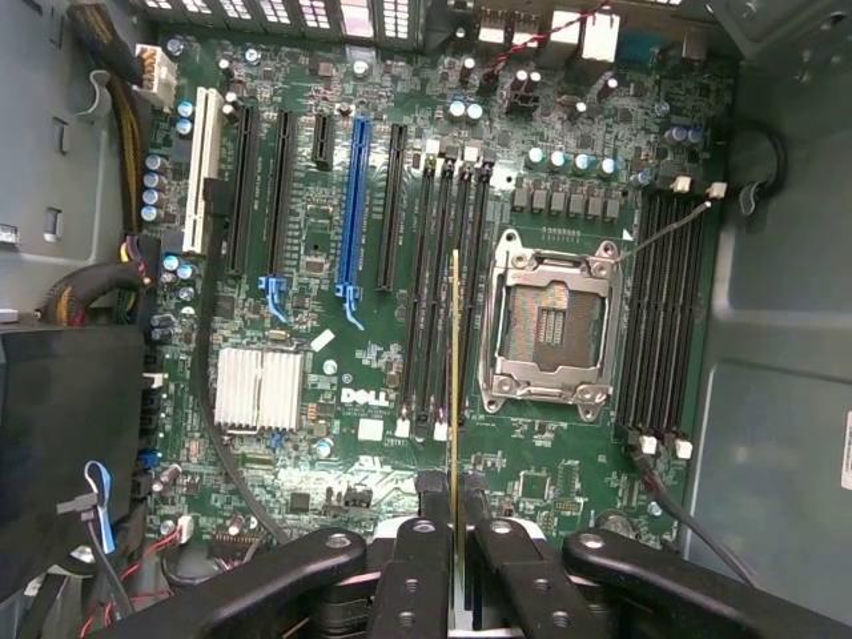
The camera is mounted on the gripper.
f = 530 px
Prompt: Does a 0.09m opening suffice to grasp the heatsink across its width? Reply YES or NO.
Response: YES

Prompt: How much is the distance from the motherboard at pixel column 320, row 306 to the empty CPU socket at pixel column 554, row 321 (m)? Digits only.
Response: 0.132

